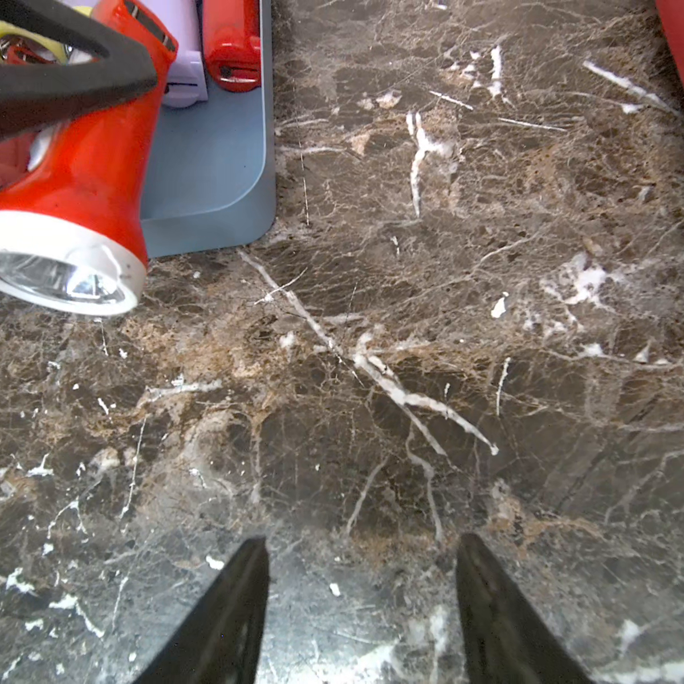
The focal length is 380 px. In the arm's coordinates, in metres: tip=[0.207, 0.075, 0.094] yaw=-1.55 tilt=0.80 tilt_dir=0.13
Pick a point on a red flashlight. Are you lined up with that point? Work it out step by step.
Red flashlight: pixel (56, 245)
Going straight down, the gripper lands at: (384, 523)
Error right in the picture ≈ -0.090 m
Error up in the picture ≈ 0.078 m
Picture right, in the arm's axes = (cos(yaw), sin(yaw)) = (cos(-1.55), sin(-1.55)) = (0.021, -1.000)
Picture up, in the arm's axes = (-sin(yaw), cos(yaw)) = (1.000, 0.021)
Move = error right × picture right + error up × picture up = -0.090 × (0.021, -1.000) + 0.078 × (1.000, 0.021) = (0.076, 0.092) m
Target = tip + move = (0.207, 0.075) + (0.076, 0.092) = (0.283, 0.167) m
Length of the move = √(0.076² + 0.092²) = 0.119 m
Lined up (within 0.02 m)? 0.119 ≥ 0.02, so no
